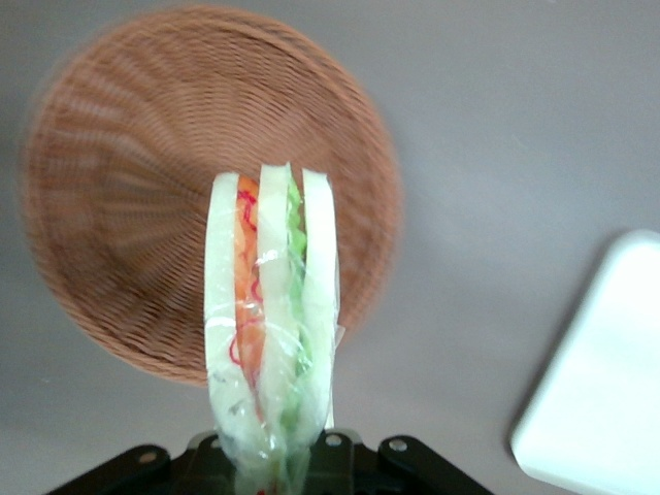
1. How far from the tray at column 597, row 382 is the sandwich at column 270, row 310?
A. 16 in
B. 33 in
A
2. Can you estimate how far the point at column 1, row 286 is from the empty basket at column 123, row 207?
6 in
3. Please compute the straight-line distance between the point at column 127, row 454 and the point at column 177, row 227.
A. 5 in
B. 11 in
B
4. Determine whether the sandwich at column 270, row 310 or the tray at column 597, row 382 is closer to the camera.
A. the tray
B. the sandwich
B
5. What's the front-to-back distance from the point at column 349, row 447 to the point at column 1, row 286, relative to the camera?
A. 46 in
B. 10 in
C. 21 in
B
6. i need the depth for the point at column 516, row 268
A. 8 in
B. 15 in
B
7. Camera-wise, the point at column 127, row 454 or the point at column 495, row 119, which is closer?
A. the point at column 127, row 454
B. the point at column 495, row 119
A
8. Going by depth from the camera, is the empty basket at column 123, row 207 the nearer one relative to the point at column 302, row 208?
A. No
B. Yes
A
